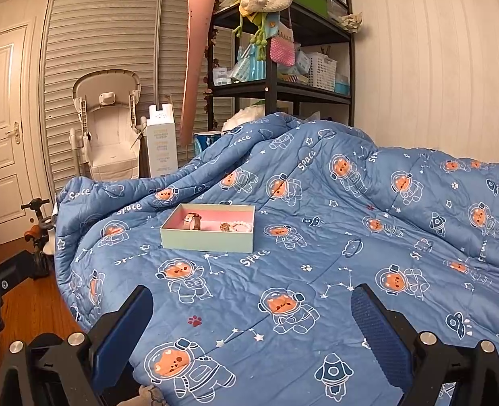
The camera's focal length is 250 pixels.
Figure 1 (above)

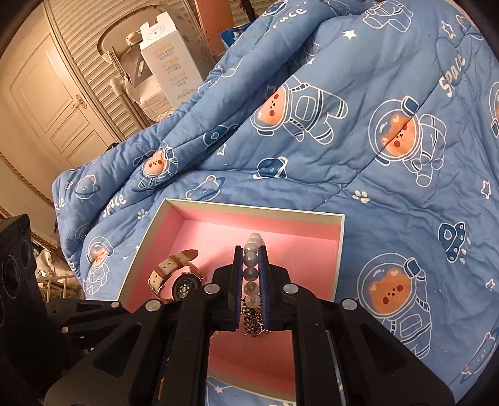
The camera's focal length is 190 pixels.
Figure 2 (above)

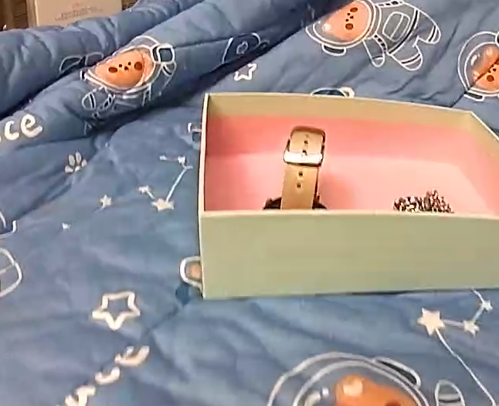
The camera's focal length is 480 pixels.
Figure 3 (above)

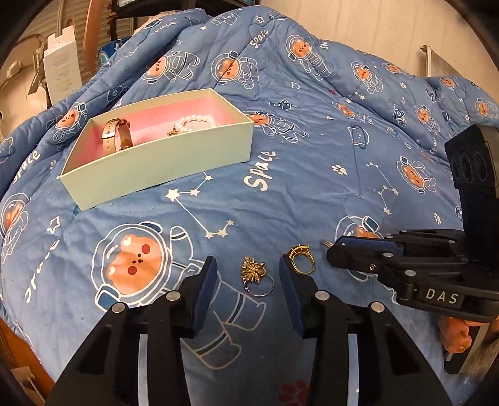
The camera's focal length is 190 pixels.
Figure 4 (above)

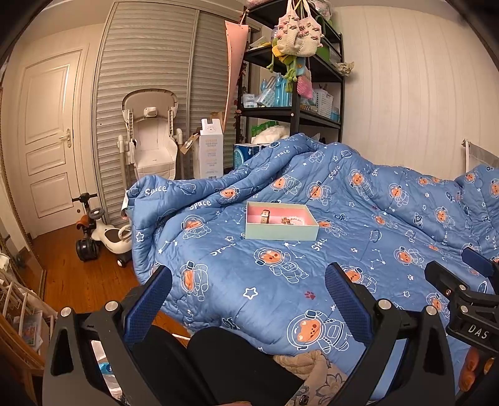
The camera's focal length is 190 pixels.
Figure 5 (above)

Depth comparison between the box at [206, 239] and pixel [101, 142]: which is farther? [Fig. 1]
pixel [101, 142]

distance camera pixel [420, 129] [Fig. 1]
1153 millimetres

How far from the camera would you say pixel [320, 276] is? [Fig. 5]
378 millimetres

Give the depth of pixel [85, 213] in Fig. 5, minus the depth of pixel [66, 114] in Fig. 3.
963 millimetres

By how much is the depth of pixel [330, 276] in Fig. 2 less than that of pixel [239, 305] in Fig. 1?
206 millimetres

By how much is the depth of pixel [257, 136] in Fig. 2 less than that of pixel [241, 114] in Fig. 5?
991 millimetres

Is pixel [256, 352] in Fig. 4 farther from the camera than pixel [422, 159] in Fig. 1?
no

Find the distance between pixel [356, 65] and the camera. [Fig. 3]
409 millimetres

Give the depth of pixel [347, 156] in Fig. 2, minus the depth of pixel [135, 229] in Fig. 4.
52 millimetres

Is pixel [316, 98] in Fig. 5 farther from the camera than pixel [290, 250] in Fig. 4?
yes

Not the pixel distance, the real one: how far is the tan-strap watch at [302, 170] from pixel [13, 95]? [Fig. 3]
227 millimetres

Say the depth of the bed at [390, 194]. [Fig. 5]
626 millimetres

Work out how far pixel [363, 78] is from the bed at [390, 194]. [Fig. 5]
1244 millimetres

